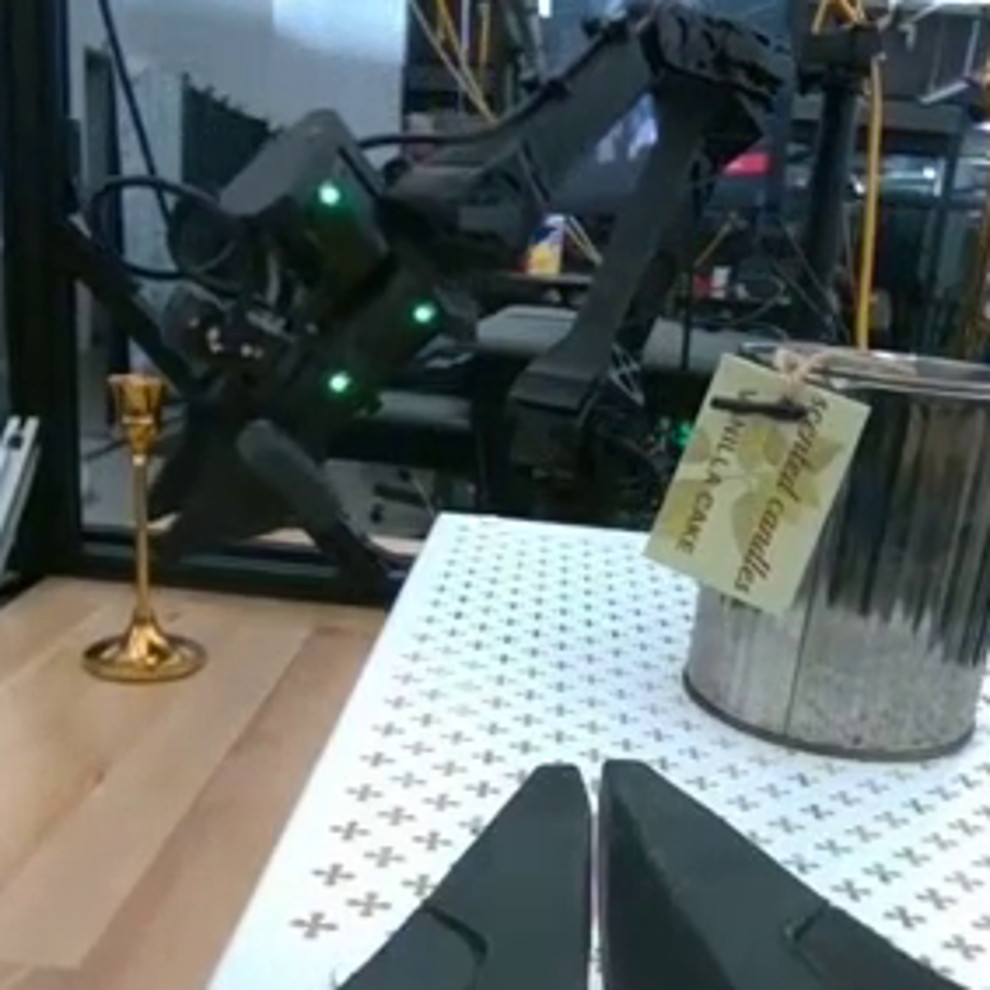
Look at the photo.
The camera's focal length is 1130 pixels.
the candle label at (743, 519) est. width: 3.5 centimeters.
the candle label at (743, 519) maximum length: 5.0 centimeters.
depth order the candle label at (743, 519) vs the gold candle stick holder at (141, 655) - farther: The gold candle stick holder.
